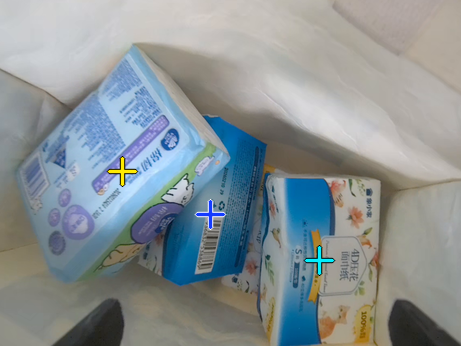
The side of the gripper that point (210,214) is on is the left.
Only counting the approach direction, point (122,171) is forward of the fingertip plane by 3.7 inches.
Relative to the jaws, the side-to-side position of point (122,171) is 3.5 inches left.
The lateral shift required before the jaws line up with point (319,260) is 2.0 inches right.
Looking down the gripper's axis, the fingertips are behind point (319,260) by 3.9 inches.
